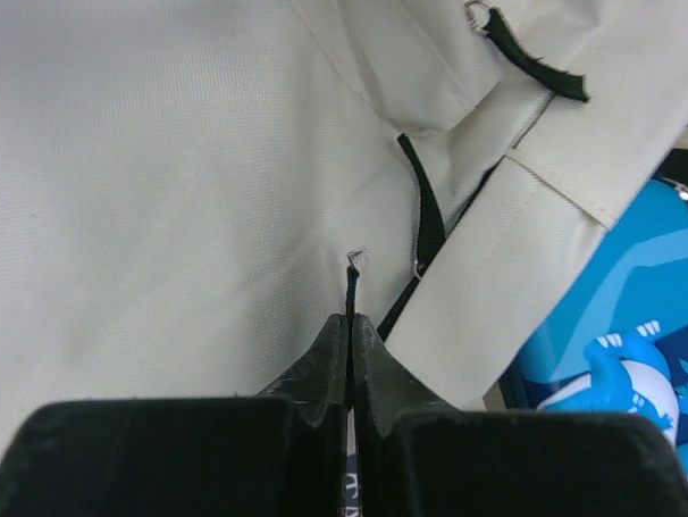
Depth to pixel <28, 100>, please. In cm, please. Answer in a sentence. Pixel <28, 100> is at a depth of 14.0 cm.
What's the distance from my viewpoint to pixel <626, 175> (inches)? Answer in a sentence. Relative to the camera, pixel <626, 175> sits at a depth of 6.2 in.
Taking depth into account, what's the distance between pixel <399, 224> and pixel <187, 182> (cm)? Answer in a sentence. The distance separating pixel <399, 224> and pixel <187, 182> is roughly 7.4 cm.
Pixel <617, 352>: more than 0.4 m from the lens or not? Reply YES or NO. NO
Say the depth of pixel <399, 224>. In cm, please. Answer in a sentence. The depth of pixel <399, 224> is 16.3 cm.
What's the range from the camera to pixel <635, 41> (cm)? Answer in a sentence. The camera is separated from pixel <635, 41> by 15.5 cm.
